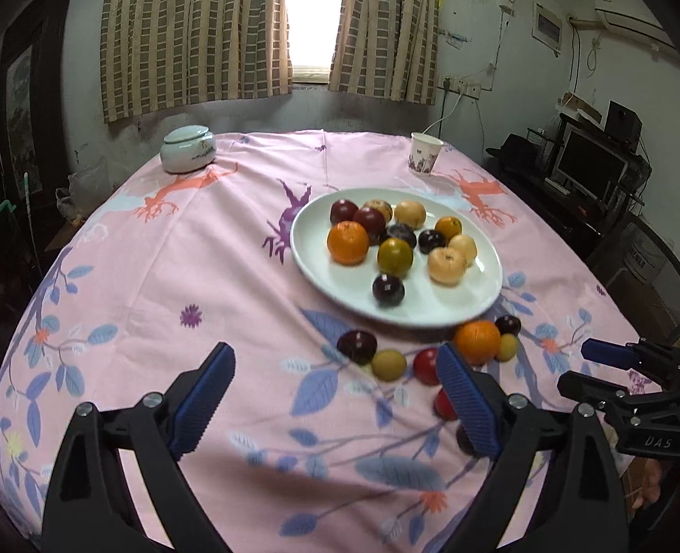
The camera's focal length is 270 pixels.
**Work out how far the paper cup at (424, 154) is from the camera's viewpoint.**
Approximately 0.505m.

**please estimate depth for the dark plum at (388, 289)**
Approximately 0.254m.

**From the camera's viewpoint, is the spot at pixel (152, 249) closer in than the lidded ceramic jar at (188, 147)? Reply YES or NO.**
YES.

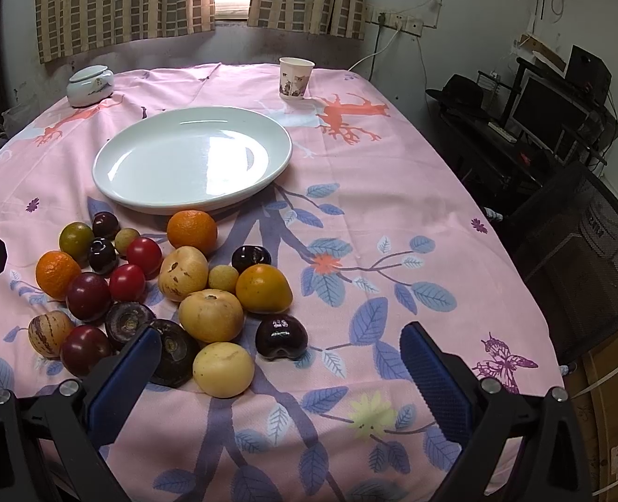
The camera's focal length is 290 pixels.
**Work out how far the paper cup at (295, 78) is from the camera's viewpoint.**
Approximately 0.500m.

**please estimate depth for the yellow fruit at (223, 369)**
Approximately 0.155m.

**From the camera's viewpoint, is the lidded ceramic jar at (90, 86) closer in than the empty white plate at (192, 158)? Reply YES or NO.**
NO.

